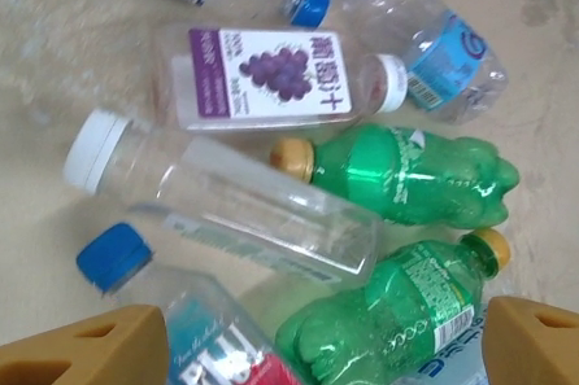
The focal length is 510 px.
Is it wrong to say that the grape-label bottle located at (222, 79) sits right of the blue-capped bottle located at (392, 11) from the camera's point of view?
yes
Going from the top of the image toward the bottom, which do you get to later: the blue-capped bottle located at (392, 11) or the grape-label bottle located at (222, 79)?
the grape-label bottle
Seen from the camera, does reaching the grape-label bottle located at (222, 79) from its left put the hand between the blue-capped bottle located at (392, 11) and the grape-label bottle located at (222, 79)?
no
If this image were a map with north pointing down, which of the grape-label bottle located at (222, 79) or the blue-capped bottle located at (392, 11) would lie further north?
the grape-label bottle
